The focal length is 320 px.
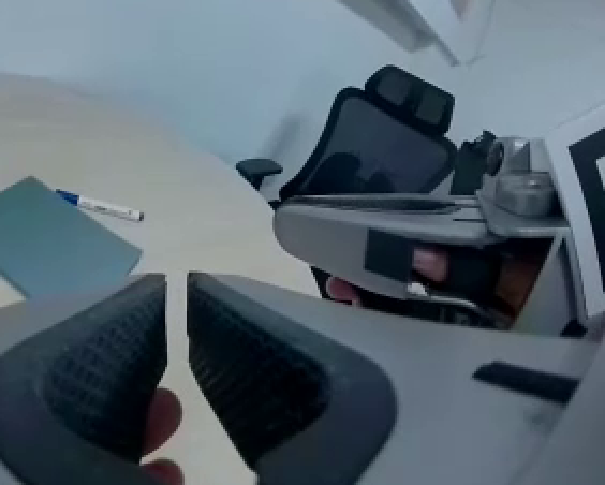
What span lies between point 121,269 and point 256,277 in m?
0.225

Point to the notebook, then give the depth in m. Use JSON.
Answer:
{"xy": [43, 234], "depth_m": 0.344}

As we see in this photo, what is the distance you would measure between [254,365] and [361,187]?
1.317 meters

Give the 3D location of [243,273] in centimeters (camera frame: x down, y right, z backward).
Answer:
(5.2, -9.3, -54.7)

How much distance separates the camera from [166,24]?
2.408 feet

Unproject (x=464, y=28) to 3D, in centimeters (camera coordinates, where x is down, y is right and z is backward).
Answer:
(-141.9, 132.1, -211.1)

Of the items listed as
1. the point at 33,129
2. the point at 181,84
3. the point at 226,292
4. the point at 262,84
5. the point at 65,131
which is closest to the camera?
the point at 226,292

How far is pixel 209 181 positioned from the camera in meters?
0.695

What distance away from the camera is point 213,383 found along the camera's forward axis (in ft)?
0.377

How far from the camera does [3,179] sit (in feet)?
1.157

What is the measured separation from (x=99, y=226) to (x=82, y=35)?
0.597m

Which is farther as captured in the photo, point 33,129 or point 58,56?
point 58,56

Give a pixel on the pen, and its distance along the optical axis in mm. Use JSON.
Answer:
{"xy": [99, 207], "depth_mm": 441}

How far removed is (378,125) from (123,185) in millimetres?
1082

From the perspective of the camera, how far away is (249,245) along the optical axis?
2.008 feet

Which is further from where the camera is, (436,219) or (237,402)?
(436,219)

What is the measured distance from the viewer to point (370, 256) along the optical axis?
0.502 feet

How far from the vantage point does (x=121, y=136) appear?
24.52 inches

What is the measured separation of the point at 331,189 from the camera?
4.596 ft
